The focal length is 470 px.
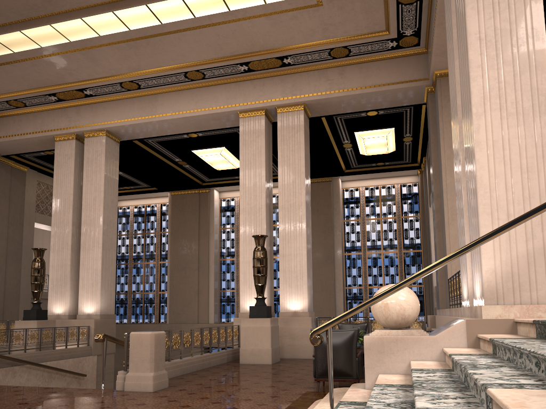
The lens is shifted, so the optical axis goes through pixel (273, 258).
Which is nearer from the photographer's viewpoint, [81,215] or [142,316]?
[81,215]

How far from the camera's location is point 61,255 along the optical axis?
528 inches

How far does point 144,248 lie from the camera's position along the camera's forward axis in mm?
21053

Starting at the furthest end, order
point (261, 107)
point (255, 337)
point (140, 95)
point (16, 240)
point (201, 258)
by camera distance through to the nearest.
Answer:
point (201, 258)
point (16, 240)
point (140, 95)
point (261, 107)
point (255, 337)

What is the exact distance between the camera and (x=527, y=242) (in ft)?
14.2

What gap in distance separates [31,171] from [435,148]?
45.6 feet

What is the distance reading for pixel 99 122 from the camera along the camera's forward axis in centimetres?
1336

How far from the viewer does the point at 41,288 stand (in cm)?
1193

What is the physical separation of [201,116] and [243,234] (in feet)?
11.4

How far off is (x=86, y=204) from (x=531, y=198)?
11.9 m

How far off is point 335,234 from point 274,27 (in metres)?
9.22

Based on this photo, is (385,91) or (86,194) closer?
(385,91)

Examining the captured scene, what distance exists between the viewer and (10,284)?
1585 centimetres

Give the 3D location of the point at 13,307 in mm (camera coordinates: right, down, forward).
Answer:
(-8794, 1651, 15925)

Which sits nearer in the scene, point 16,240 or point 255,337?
point 255,337

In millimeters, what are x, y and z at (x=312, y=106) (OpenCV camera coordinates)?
(1011, -3914, 12116)

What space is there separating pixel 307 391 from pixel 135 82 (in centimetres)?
990

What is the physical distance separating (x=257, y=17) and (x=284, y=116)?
261 cm

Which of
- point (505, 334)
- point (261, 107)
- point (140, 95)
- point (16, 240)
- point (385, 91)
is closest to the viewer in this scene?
point (505, 334)

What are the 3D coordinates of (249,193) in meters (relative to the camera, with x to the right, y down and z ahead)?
(-0.60, -1.67, 12.07)

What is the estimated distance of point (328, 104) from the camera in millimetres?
11978

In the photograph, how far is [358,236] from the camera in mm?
18549

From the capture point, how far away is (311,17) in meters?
10.0
